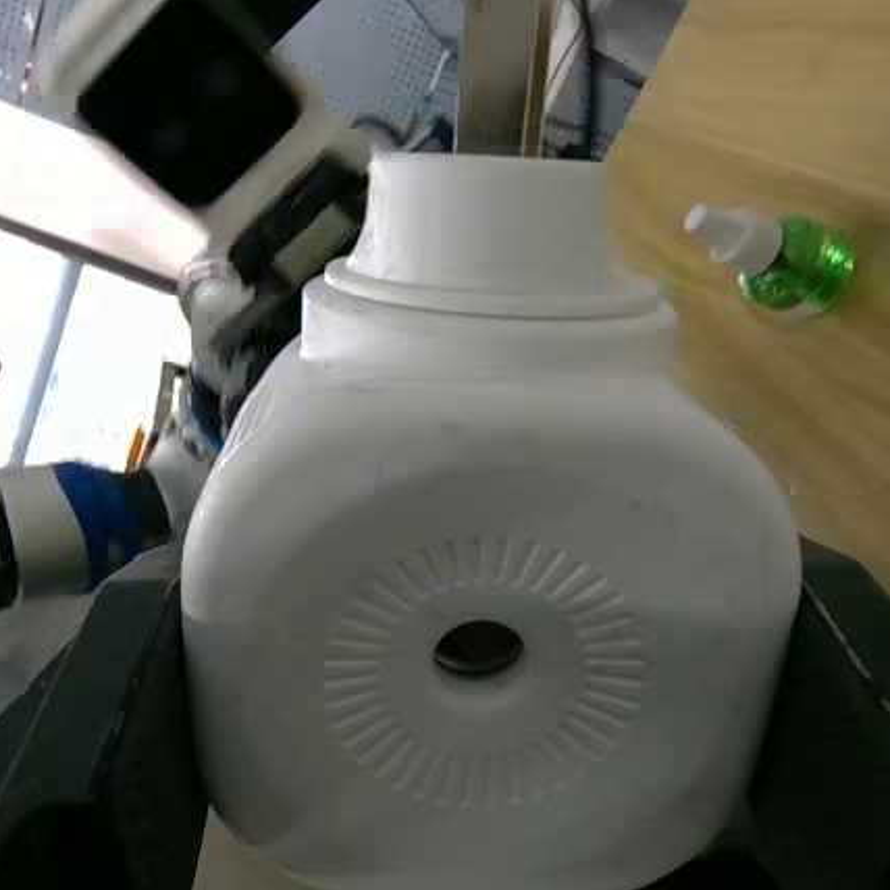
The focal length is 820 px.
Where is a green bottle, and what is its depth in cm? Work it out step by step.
Pixel: (791, 263)
Opposite edges: (687, 230), (847, 283)
Apparent span = √((847 - 687)² + (283 - 230)²) = 169 px
Real span ≈ 7.5 cm
Distance from the camera = focal length · real span / apparent span = 820 · 7.5 / 169 = 36.4 cm
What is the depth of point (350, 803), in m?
0.081
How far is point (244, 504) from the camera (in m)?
0.070
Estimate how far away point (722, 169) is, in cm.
46.8
